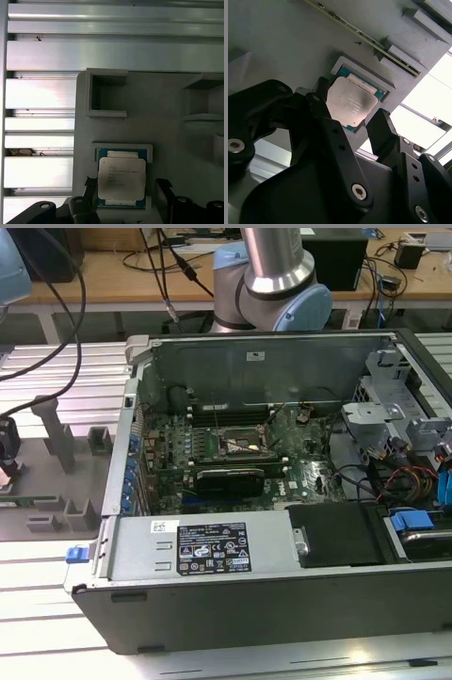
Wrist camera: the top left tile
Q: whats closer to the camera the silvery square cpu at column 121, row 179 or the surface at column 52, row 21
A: The silvery square cpu at column 121, row 179 is in front.
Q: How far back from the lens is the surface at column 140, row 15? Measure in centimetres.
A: 19.8 cm or so.
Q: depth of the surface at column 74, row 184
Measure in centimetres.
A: Roughly 18.0 cm.
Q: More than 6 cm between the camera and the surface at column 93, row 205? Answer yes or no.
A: Yes
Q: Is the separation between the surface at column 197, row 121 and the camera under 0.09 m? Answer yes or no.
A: No
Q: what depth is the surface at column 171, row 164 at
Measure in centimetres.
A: Its depth is about 18.3 cm.
